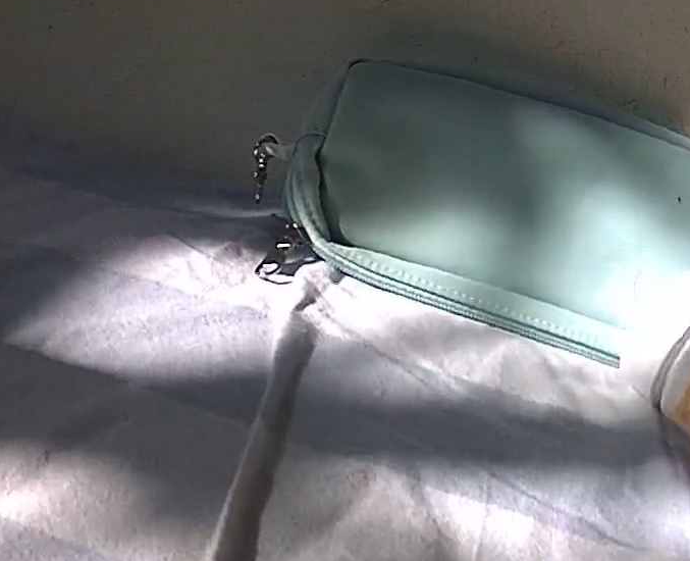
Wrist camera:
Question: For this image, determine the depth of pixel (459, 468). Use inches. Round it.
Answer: 8 in

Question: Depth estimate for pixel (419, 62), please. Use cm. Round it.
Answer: 33 cm

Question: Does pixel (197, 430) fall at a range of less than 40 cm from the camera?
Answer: yes

